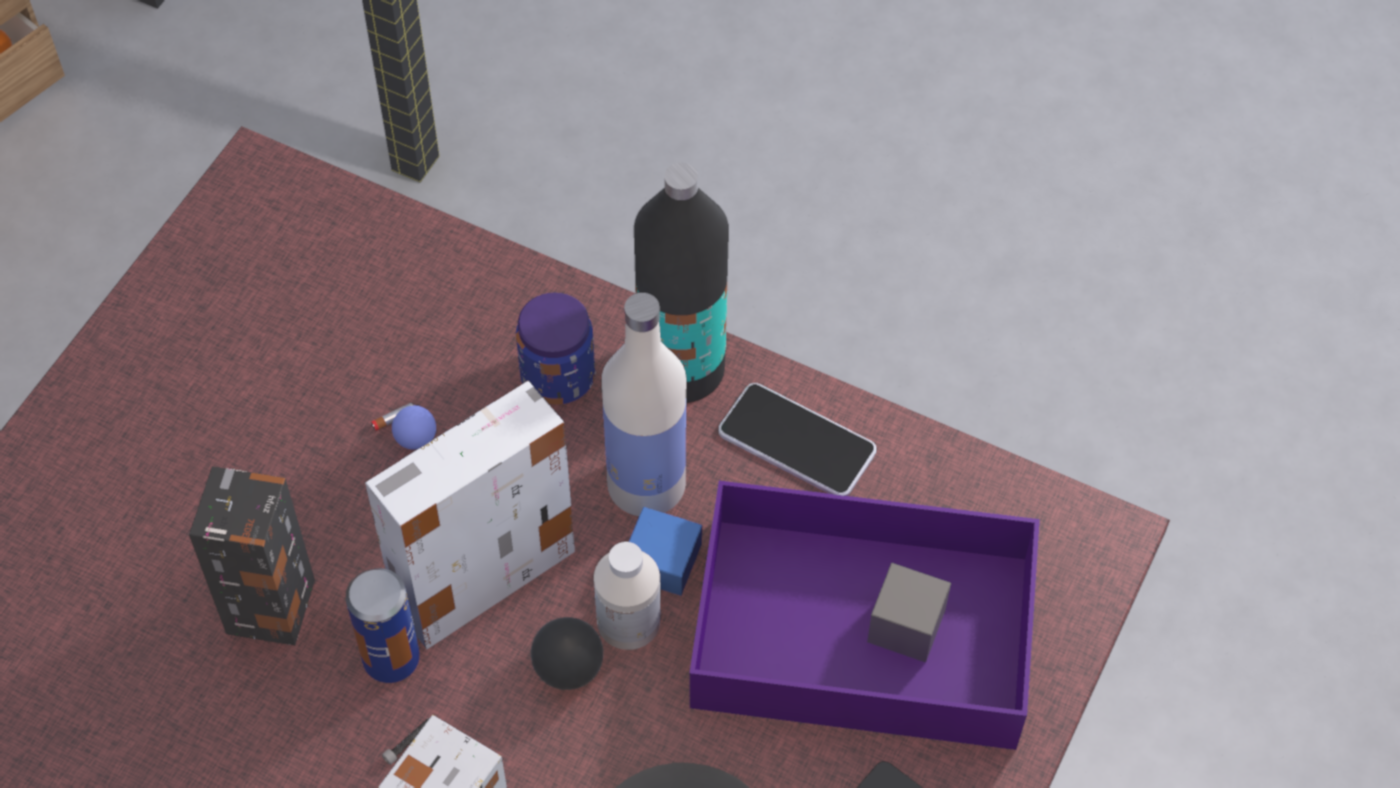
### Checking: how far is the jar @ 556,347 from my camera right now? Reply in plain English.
Along the camera's viewing axis, the jar @ 556,347 is 2.19 metres out.

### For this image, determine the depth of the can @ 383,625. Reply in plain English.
Seen from the camera, the can @ 383,625 lies at a depth of 2.00 metres.

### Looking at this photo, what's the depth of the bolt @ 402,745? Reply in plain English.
From where the picture was taken, the bolt @ 402,745 is about 2.06 metres away.

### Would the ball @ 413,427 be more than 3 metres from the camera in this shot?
no

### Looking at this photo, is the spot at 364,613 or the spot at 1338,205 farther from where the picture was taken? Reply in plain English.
Between the spot at 364,613 and the spot at 1338,205, the greater distance from the camera belongs to the spot at 1338,205.

